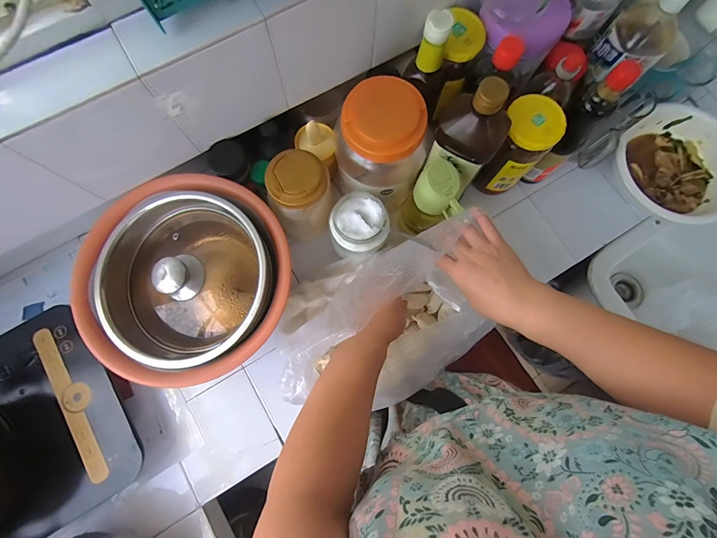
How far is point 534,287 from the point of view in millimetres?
346

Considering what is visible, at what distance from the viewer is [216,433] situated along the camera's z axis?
0.537m

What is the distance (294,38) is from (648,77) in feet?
1.923

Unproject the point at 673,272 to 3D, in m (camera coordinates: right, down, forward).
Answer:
(0.742, 0.009, 0.777)

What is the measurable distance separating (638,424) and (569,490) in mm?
75

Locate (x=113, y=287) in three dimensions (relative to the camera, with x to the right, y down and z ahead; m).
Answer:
(-0.343, 0.026, 0.462)

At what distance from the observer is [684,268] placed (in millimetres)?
762

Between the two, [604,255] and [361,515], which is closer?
[361,515]

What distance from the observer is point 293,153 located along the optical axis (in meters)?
0.475

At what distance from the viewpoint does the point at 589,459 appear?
0.224 metres

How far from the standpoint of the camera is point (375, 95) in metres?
0.440

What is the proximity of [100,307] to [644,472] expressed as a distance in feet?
1.927

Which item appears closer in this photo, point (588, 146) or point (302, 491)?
point (302, 491)

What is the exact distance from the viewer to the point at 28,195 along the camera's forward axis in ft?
1.485

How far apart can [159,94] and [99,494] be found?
55.0cm

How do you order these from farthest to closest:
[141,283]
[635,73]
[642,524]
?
[141,283], [635,73], [642,524]

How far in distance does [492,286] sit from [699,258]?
2.355 feet

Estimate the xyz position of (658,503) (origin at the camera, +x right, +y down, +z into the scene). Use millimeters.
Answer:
(169, 132, 186)

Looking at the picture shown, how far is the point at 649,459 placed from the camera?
0.209 meters

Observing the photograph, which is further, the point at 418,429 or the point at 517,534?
the point at 418,429

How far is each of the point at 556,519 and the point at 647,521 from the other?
49 millimetres

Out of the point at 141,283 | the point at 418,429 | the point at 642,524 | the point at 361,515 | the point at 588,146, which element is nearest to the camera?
the point at 642,524

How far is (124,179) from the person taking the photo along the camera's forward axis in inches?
18.48
